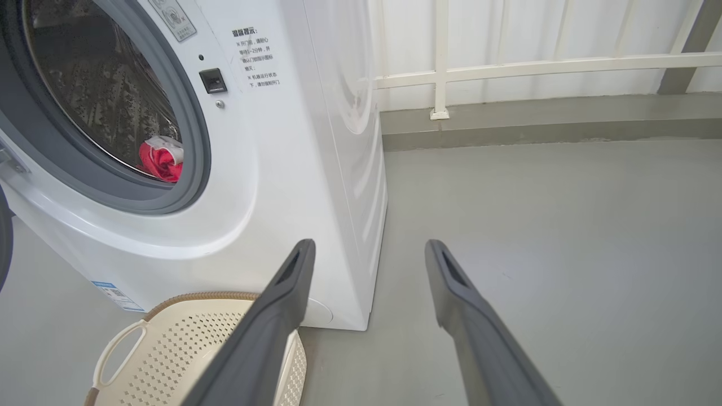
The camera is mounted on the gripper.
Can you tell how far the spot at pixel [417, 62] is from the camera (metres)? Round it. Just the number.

1.06

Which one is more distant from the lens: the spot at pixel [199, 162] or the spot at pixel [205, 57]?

spot at pixel [199, 162]

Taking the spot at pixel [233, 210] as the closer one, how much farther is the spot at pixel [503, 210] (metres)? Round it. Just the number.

0.39

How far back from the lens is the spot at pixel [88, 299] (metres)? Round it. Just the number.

0.74

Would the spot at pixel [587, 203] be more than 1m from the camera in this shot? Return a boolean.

False

